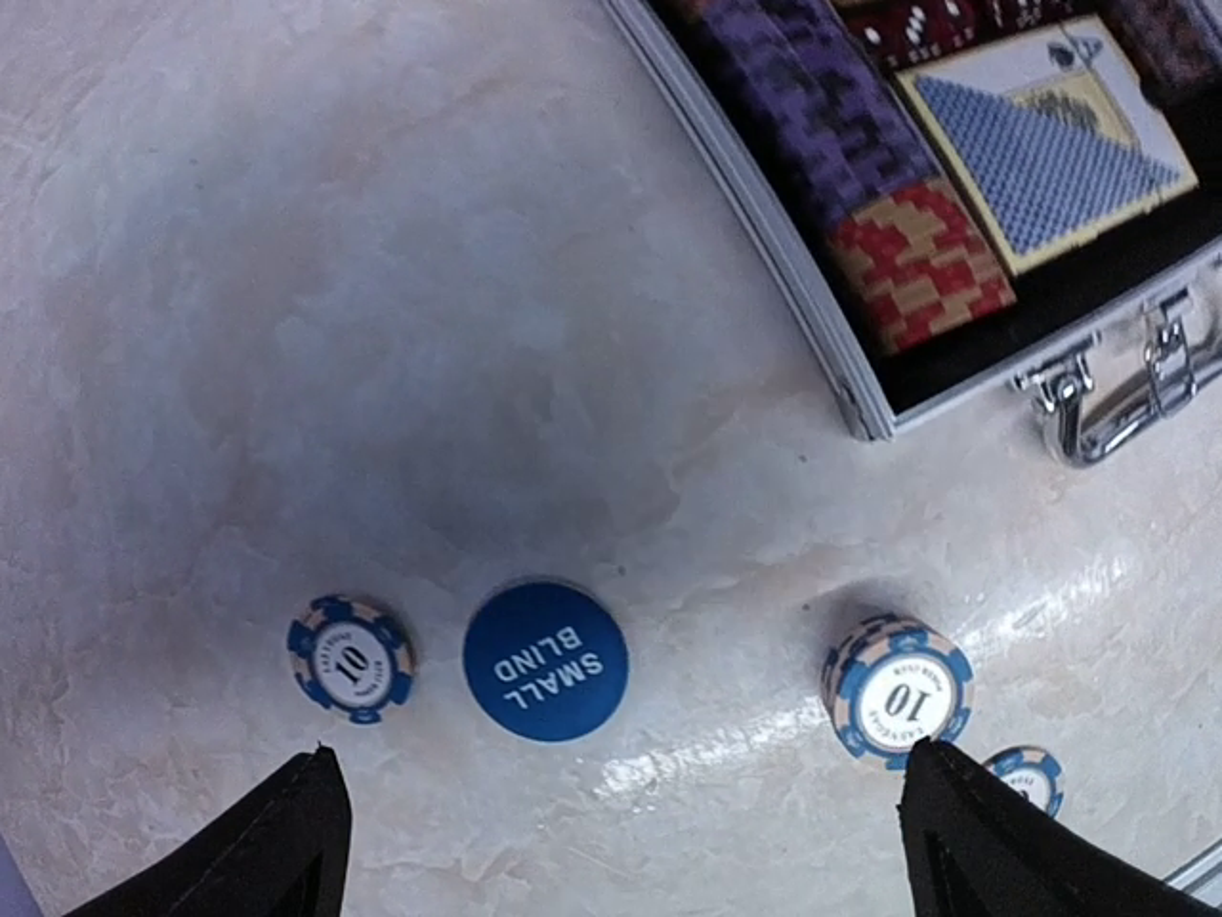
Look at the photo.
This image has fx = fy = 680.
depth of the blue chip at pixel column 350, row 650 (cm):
19
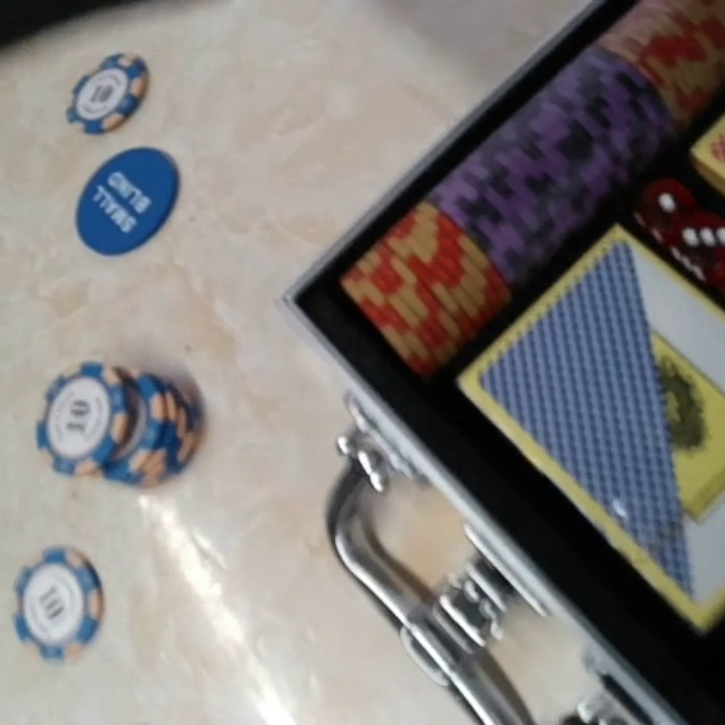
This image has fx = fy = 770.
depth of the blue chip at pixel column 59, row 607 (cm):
26
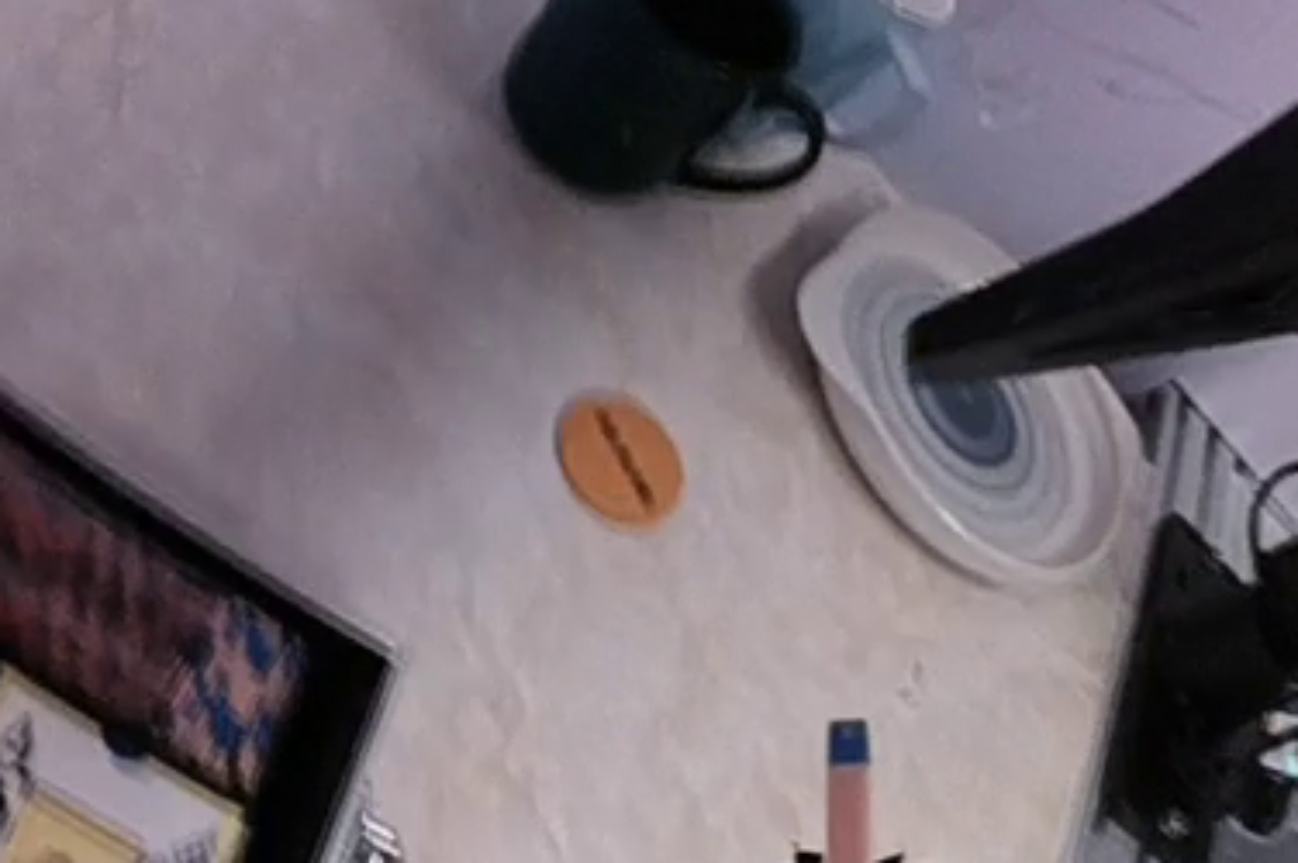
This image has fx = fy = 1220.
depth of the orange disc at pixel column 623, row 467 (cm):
40
